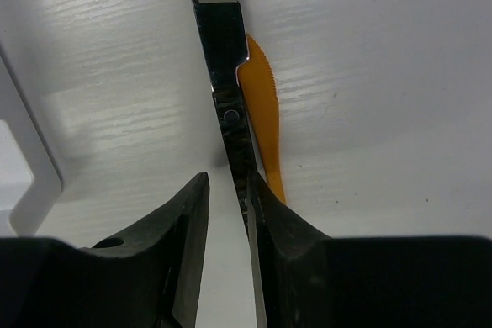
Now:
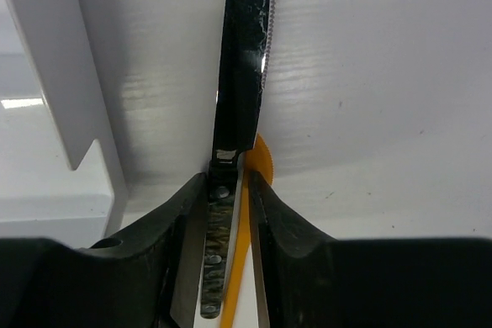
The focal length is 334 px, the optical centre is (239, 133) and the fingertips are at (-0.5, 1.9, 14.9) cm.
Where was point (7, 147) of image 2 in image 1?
out of view
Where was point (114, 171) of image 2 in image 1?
[36, 157]
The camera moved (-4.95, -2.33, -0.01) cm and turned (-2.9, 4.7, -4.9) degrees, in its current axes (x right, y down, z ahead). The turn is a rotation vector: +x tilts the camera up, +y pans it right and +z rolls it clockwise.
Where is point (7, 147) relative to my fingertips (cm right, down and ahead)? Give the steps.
Same point in image 1: out of view, so can't triangulate
Estimated depth ≈ 13.1 cm
Right of the camera = (x - centre x) × depth / focal length = (7 - 239) × 13.1 / 334 = -9.1 cm
Down from the camera = (y - centre y) × depth / focal length = (147 - 133) × 13.1 / 334 = 0.5 cm
Offset = (right, down, depth) - fingertips = (-9.1, 0.5, 13.1) - (-0.5, 1.9, 14.9) = (-8.6, -1.4, -1.8) cm
Would closing now pinch that exact spot? no
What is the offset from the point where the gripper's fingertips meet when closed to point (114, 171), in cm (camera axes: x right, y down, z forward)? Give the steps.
Same point in image 1: (36, 157)
Lens distortion: small
Without the rotation = (36, 157) rotated by (2.9, -4.7, 4.9) degrees = (-4, 121)
Disparity in x = -4 - 114 = -118 px
Pixels from centre = -4 - 239 = -243 px
Depth = (focal length × move right - pixels from centre × move ahead) / disparity = (334 × (-4.95) - (-243) × (-0.01)) / (-118) = (-1653.3 - 2.43) / (-118) = -1655.73 / (-118) = 14.0 cm
Right of the camera = (x - centre x) × depth / focal length = (114 - 239) × 14.0 / 334 = -5.2 cm
Down from the camera = (y - centre y) × depth / focal length = (171 - 133) × 14.0 / 334 = 1.6 cm
Offset = (right, down, depth) - fingertips = (-5.2, 1.6, 14.0) - (-0.5, 1.9, 14.9) = (-4.7, -0.3, -0.9) cm
Would closing now pinch that exact spot? maybe
